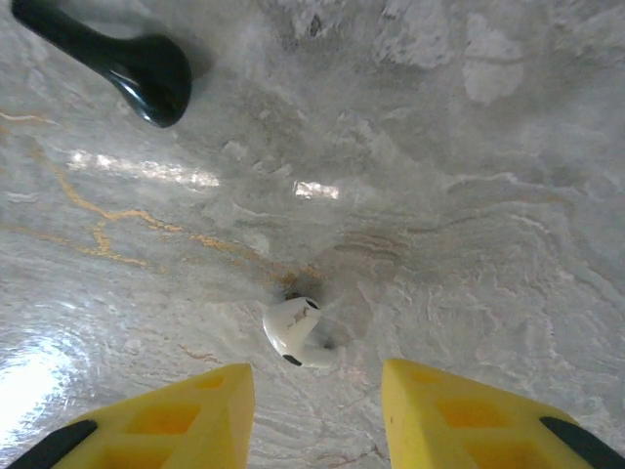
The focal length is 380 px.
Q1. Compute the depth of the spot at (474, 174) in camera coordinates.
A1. 3.4 inches

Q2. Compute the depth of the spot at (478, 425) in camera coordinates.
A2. 2.8 inches

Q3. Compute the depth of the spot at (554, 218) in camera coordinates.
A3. 3.6 inches

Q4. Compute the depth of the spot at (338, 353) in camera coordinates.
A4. 5.0 inches

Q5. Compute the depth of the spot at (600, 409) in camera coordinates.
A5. 5.5 inches

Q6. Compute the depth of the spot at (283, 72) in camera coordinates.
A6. 3.0 inches

